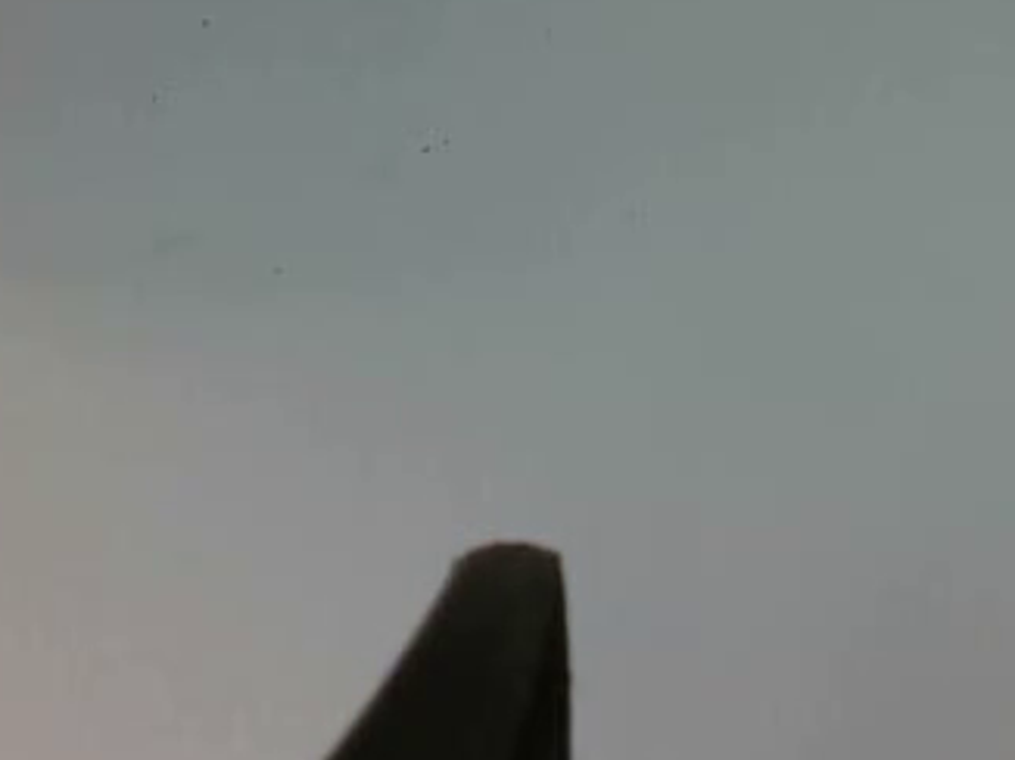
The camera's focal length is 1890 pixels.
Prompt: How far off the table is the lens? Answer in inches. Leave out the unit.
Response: 15.3

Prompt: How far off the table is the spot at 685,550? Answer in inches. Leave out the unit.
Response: 0.0

